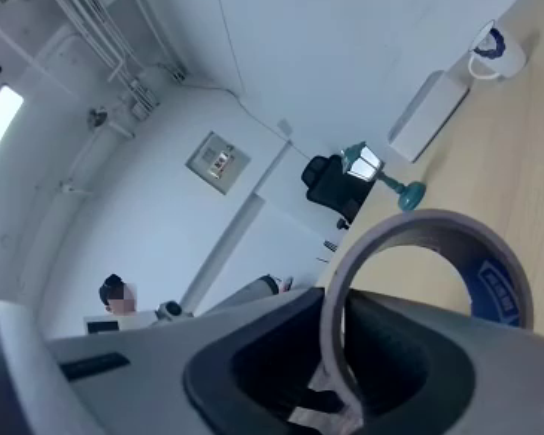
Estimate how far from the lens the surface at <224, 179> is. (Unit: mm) Roughly 2346 millimeters
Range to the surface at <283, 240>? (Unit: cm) Roughly 230.8 centimeters
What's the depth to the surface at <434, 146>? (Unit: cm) Roughly 43.2 centimeters
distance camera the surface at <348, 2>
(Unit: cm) Roughly 62.2 centimeters
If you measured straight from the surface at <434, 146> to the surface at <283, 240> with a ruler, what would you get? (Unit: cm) Roughly 193.8 centimeters
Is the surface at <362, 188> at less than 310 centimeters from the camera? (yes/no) Yes
